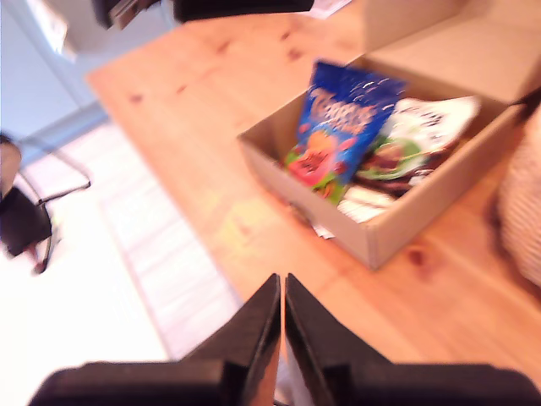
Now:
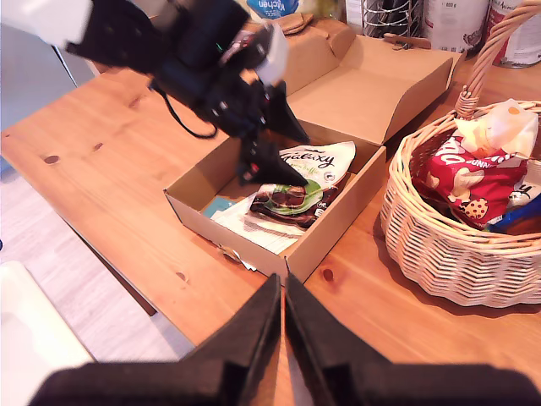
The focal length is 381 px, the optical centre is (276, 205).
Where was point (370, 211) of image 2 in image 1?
[483, 187]
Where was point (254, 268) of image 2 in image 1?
[326, 236]
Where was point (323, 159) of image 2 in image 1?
[430, 116]
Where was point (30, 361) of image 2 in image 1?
[84, 294]
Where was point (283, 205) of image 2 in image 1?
[370, 168]
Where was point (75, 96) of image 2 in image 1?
[168, 39]
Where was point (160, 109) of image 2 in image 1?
[247, 56]
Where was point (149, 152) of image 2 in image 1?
[230, 99]
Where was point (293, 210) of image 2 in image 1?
[383, 175]
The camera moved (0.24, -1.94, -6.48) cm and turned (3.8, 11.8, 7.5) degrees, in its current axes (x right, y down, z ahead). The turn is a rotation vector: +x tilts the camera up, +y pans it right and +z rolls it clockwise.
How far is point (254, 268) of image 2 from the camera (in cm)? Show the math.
Match in image 1: (326, 236)
Lens distortion: small
Without the rotation = (326, 236) rotated by (-3.8, -11.8, -7.5) degrees = (253, 260)
Shift in y = 260 − 268 = -8 px, too small to triangulate
Depth ≈ 44.6 cm
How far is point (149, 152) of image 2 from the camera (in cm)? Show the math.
Match in image 1: (230, 99)
Lens distortion: small
Without the rotation = (230, 99) rotated by (-3.8, -11.8, -7.5) degrees = (136, 133)
Shift in y = 133 − 152 = -19 px
Pixels from centre = 133 − 205 = -72 px
Depth = (focal length × move down − pixels from centre × move ahead) / shift = (381 × (-1.94) − (-72) × (-6.48)) / (-19) = (-739.14 − 466.56) / (-19) = -1205.7 / (-19) = 63.5 cm
